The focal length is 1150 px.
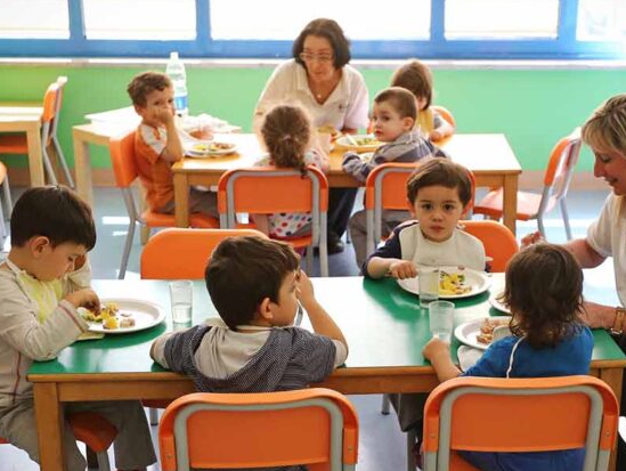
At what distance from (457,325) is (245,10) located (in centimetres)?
445

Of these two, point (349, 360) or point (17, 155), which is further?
point (17, 155)

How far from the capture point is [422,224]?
11.2 ft

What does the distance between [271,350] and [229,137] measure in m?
2.89

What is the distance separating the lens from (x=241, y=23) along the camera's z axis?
705 cm

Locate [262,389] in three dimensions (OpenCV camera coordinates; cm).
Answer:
(-11, 34, 257)

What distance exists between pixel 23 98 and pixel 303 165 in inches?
117

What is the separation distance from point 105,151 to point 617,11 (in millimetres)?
3209

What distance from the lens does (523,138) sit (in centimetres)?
696

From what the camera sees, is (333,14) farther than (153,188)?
Yes

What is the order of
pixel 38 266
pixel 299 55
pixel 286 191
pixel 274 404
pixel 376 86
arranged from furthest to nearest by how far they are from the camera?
pixel 376 86 → pixel 299 55 → pixel 286 191 → pixel 38 266 → pixel 274 404

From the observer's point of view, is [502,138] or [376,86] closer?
[502,138]

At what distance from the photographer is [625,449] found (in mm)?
3192

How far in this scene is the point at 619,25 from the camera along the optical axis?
6.96 m

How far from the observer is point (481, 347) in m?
2.76

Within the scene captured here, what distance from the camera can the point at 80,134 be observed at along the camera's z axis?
5.82 meters

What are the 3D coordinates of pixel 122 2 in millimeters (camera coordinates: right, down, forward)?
(-1148, -1402, 7060)

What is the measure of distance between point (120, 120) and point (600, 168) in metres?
3.53

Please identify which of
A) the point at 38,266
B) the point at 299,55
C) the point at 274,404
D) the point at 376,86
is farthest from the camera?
the point at 376,86

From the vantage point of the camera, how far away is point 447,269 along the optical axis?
129 inches

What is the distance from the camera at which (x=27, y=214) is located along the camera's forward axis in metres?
2.87

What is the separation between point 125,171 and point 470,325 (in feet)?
7.78

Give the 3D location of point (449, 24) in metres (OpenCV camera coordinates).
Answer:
(0.83, -1.28, 7.05)
